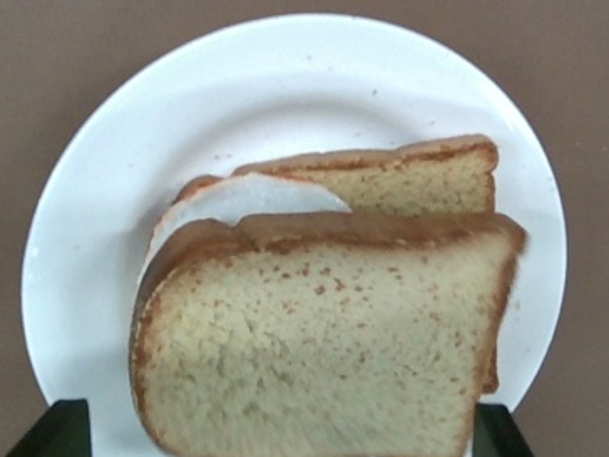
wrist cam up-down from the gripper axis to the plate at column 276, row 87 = up by 86 millimeters
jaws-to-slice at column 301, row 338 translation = right by 2 millimeters, up by 2 millimeters, forward by 51 millimeters
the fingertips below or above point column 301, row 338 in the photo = below
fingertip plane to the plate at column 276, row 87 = 97 millimeters
